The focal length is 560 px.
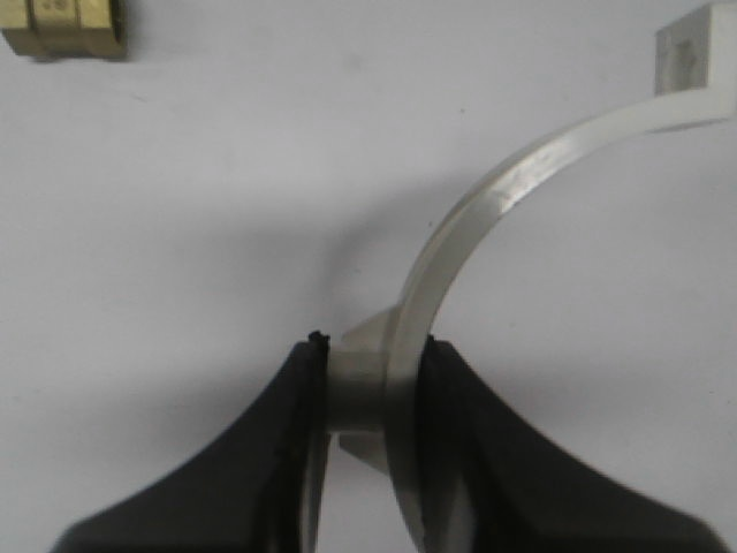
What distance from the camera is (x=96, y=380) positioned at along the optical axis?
197 mm

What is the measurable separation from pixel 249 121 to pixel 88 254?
7.4cm

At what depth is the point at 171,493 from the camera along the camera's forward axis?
6.6 cm

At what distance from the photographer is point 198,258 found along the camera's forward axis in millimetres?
205

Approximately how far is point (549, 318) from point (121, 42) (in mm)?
189

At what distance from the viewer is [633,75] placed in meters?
0.239

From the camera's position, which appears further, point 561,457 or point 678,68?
point 678,68

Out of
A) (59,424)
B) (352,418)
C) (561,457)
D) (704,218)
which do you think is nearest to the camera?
(561,457)

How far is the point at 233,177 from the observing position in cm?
20.8

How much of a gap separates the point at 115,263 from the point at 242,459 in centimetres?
14.7

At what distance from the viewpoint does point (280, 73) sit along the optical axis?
213 millimetres

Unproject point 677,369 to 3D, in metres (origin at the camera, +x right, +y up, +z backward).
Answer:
(0.128, -0.049, -0.236)

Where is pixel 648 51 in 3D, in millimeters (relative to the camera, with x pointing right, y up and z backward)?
(118, 84, -241)

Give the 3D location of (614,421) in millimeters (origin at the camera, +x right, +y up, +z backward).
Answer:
(99, -69, -230)

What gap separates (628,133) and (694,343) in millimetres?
161

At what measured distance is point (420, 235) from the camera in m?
0.220

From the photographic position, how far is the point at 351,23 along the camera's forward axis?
0.719ft

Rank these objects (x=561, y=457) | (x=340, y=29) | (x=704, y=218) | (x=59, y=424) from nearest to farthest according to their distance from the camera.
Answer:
(x=561, y=457) → (x=59, y=424) → (x=340, y=29) → (x=704, y=218)

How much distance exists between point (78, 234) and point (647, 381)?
0.743ft

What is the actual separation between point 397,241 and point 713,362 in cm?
14.4

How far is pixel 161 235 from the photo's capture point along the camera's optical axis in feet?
0.667

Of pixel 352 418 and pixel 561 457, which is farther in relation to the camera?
pixel 352 418

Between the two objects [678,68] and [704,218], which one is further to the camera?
[704,218]
